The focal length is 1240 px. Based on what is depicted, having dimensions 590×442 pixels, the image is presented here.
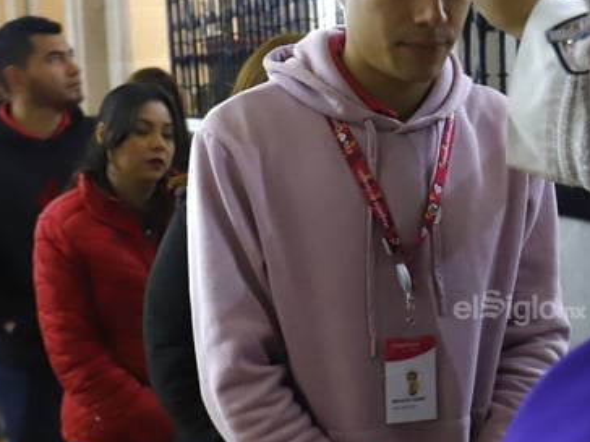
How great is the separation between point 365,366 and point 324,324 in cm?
8

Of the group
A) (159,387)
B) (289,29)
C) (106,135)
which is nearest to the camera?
(159,387)

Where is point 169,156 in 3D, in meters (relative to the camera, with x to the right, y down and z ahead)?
(-0.31, -0.16, 3.13)

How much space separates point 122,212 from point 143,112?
10.0 inches

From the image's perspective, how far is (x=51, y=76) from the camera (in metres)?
3.93

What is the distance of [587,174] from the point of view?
4.75 ft

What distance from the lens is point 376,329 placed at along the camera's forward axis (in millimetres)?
1641

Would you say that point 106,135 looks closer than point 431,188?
No

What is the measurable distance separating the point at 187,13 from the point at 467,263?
7.73m

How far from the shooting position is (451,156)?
1695 millimetres

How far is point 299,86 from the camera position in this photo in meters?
1.67

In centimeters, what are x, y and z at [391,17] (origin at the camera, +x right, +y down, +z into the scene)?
(13, -27, 164)

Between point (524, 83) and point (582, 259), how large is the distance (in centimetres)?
196

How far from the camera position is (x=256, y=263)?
162 centimetres

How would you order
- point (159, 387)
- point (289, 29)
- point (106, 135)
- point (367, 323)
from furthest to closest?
point (289, 29)
point (106, 135)
point (159, 387)
point (367, 323)

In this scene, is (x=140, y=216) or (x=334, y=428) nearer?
(x=334, y=428)

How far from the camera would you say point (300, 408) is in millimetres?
1615

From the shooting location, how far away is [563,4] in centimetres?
139

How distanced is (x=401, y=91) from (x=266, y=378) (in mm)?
437

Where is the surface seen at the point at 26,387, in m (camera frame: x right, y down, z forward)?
(-0.78, 0.49, 3.73)

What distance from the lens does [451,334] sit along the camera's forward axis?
5.48 feet

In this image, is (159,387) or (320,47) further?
(159,387)

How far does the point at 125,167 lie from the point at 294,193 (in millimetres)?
1548
